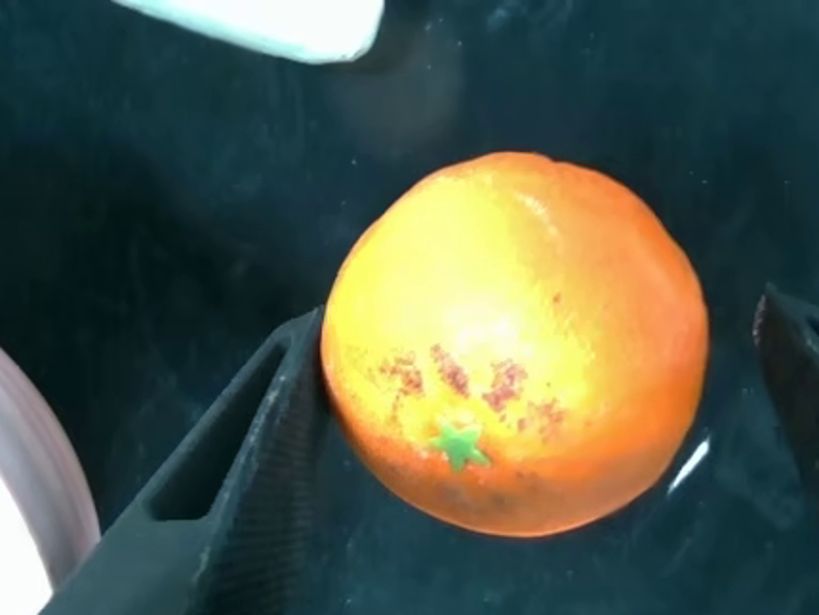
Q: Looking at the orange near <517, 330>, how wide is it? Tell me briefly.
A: I'd say 5.6 cm.
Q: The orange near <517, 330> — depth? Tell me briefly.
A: Estimated at 7.7 cm.
